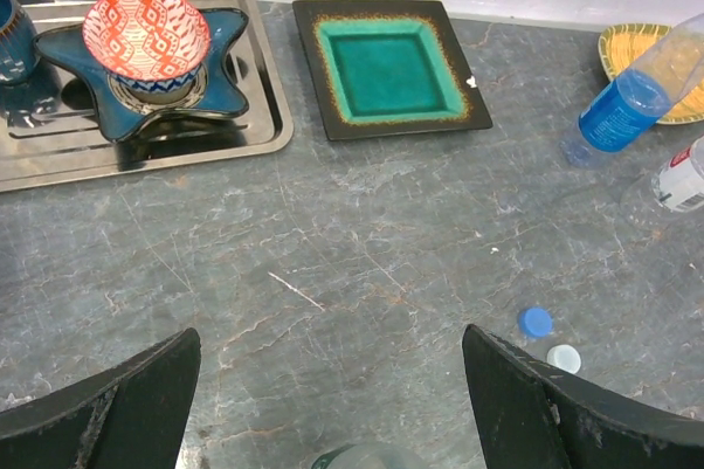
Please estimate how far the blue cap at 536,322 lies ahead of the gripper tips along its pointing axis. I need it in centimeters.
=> 19.5 centimeters
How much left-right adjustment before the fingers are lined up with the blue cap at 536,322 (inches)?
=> right 8.4 inches
